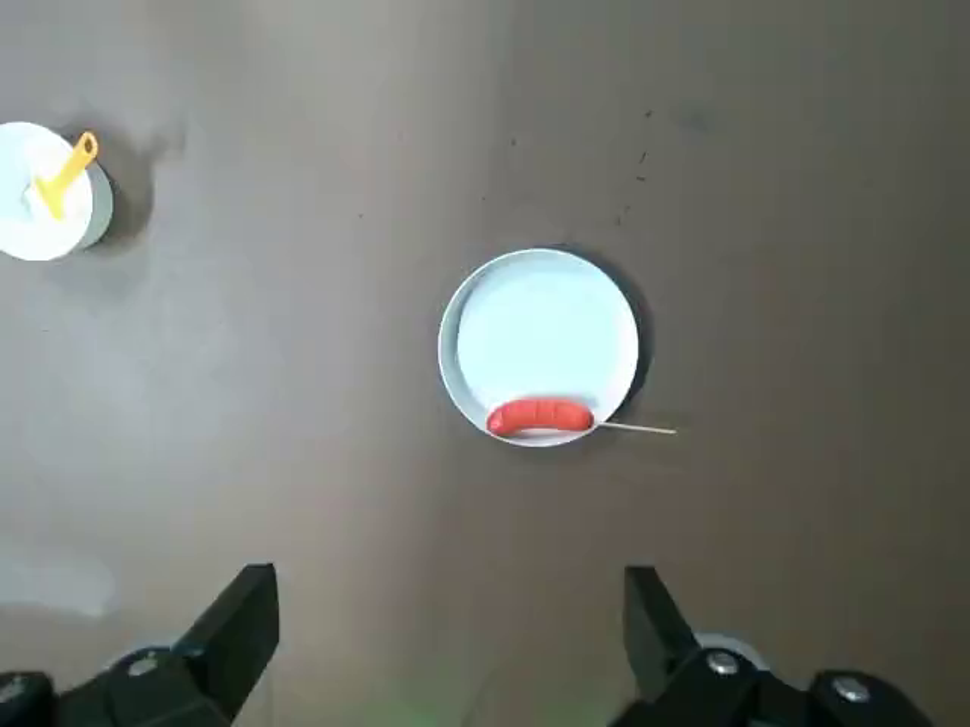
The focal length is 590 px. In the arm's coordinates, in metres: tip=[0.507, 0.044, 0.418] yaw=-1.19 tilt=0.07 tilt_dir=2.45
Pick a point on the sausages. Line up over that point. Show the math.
Sausages: at (540, 420)
Where the gripper would land: (506, 359)
Offset right in the picture ≈ 0.032 m
Offset up in the picture ≈ -0.053 m
Picture right, in the arm's axes = (cos(yaw), sin(yaw)) = (cos(-1.19), sin(-1.19)) = (0.372, -0.928)
Picture up, in the arm's axes = (-sin(yaw), cos(yaw)) = (0.928, 0.372)
Move = offset right · picture right + offset up · picture up = 0.032 · (0.372, -0.928) + (-0.053) · (0.928, 0.372) = (-0.037, -0.049) m
Goal = tip + move = (0.507, 0.044) + (-0.037, -0.049) = (0.470, -0.005) m
Distance to move = √((-0.037)² + (-0.049)²) = 0.061 m
Lined up to begin with (within 0.02 m)? 0.061 ≥ 0.02, so no
